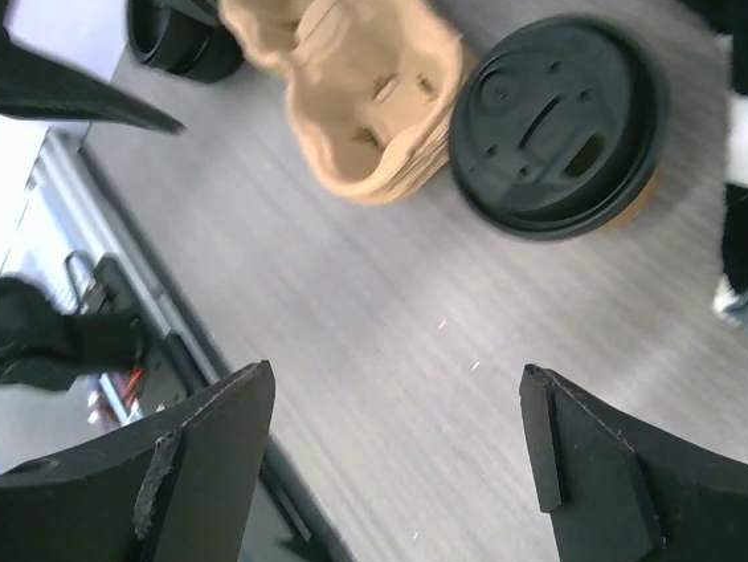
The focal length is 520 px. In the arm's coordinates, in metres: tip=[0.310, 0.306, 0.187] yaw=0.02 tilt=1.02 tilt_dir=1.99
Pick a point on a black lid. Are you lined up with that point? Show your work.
Black lid: pixel (559, 115)
Where the gripper would land if it went straight down: (564, 356)
Offset right in the image ≈ 0.028 m
Offset up in the image ≈ 0.094 m
Image right, in the arm's axes = (cos(yaw), sin(yaw)) = (cos(0.02), sin(0.02)) = (1.000, 0.020)
Image up, in the arm's axes = (-sin(yaw), cos(yaw)) = (-0.020, 1.000)
Move = offset right × image right + offset up × image up = 0.028 × (1.000, 0.020) + 0.094 × (-0.020, 1.000) = (0.026, 0.095) m
Target = tip + move = (0.310, 0.306) + (0.026, 0.095) = (0.336, 0.401) m
Length of the move = √(0.026² + 0.095²) = 0.098 m
Lined up (within 0.02 m)? 0.098 ≥ 0.02, so no
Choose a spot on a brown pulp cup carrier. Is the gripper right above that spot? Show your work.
Brown pulp cup carrier: pixel (374, 69)
Where the gripper would land if it went straight down: (564, 356)
Offset right in the image ≈ -0.102 m
Offset up in the image ≈ 0.173 m
Image right, in the arm's axes = (cos(yaw), sin(yaw)) = (cos(0.02), sin(0.02)) = (1.000, 0.020)
Image up, in the arm's axes = (-sin(yaw), cos(yaw)) = (-0.020, 1.000)
Move = offset right × image right + offset up × image up = -0.102 × (1.000, 0.020) + 0.173 × (-0.020, 1.000) = (-0.105, 0.171) m
Target = tip + move = (0.310, 0.306) + (-0.105, 0.171) = (0.205, 0.477) m
Length of the move = √((-0.105)² + 0.171²) = 0.201 m
Lined up (within 0.02 m)? 0.201 ≥ 0.02, so no
